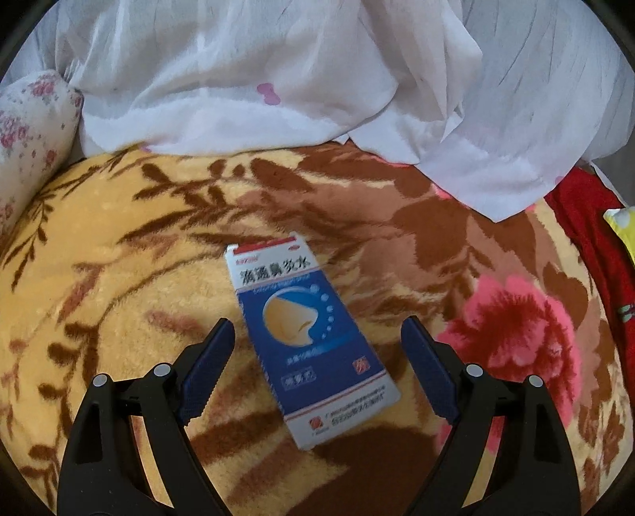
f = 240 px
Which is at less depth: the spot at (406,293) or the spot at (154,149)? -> It looks like the spot at (406,293) is nearer.
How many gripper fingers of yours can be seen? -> Two of my gripper fingers can be seen.
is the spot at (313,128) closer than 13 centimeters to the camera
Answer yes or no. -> no
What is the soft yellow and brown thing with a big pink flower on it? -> A flowered blanket
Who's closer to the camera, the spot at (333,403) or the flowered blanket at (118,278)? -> That would be the spot at (333,403).
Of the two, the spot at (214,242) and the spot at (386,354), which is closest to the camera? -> The spot at (386,354), it seems.
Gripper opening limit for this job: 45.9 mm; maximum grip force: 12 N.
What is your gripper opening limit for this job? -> My gripper opening limit is 45.9 mm.
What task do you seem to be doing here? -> Picking up a small box
